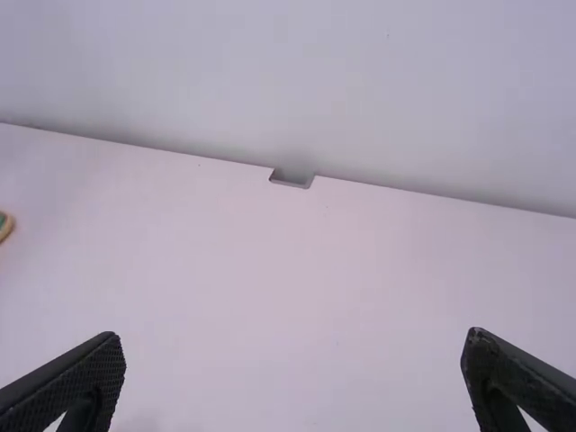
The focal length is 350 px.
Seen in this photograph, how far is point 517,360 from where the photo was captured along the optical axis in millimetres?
73

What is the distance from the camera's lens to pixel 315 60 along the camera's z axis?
1.387ft

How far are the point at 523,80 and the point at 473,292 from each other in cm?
22.8

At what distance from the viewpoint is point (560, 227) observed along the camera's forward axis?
0.427 m

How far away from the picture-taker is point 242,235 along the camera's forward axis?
1.527ft

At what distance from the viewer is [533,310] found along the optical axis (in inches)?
14.20

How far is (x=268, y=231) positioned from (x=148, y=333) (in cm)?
18.6

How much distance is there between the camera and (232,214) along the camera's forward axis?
1.616 ft

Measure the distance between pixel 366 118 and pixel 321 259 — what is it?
0.629ft

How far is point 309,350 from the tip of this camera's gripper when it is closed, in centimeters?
28.0

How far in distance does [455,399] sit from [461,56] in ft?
1.105

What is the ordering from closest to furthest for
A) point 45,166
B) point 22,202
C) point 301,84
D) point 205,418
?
point 205,418, point 301,84, point 22,202, point 45,166

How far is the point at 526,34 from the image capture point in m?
0.332

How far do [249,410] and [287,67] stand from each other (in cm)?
38.8

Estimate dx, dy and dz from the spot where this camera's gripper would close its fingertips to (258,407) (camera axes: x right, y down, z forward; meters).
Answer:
(-0.029, 0.139, 0.231)

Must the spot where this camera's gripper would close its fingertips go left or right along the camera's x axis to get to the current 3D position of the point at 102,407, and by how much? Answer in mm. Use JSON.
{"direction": "left", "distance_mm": 46}

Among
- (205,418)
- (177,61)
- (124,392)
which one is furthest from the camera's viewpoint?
(177,61)

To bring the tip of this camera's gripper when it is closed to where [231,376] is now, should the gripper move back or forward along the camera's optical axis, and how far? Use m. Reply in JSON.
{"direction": "forward", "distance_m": 0.252}

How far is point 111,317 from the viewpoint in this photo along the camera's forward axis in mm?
403

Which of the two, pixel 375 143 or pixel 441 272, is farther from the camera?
pixel 375 143

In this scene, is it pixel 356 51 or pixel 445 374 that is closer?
pixel 445 374

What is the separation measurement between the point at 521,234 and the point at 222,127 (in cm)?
43.8

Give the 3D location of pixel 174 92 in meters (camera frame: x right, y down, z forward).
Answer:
(-0.175, -0.195, 0.535)

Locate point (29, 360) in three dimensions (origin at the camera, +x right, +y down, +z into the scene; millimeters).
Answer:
(-281, 152, 378)

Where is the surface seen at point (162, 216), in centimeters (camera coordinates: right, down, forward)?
(-18.0, -0.5, 50.2)

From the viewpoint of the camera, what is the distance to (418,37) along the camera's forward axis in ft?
1.198

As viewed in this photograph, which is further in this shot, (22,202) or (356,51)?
(22,202)
